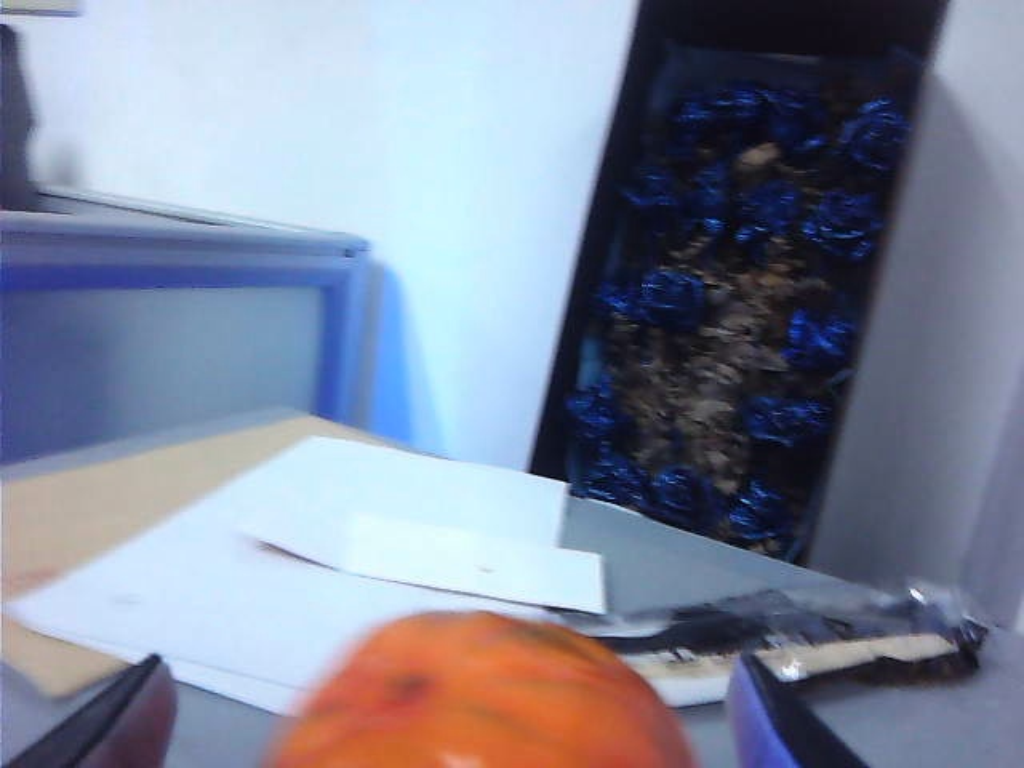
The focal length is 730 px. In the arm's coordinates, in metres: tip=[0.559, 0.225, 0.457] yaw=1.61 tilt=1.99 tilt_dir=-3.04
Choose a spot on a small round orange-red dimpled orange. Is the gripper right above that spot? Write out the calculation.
Small round orange-red dimpled orange: pixel (442, 688)
Spot straight below the gripper: below the picture
Offset right in the picture ≈ -0.001 m
Offset up in the picture ≈ 0.017 m
Picture right, in the arm's axes = (cos(yaw), sin(yaw)) = (cos(1.61), sin(1.61)) = (-0.039, 0.999)
Picture up, in the arm's axes = (-sin(yaw), cos(yaw)) = (-0.999, -0.039)
Move = offset right × picture right + offset up × picture up = -0.001 × (-0.039, 0.999) + 0.017 × (-0.999, -0.039) = (-0.017, -0.002) m
Target = tip + move = (0.559, 0.225) + (-0.017, -0.002) = (0.542, 0.223) m
Length of the move = √((-0.017)² + (-0.002)²) = 0.017 m
Lined up (within 0.02 m)? 0.017 < 0.02, so yes
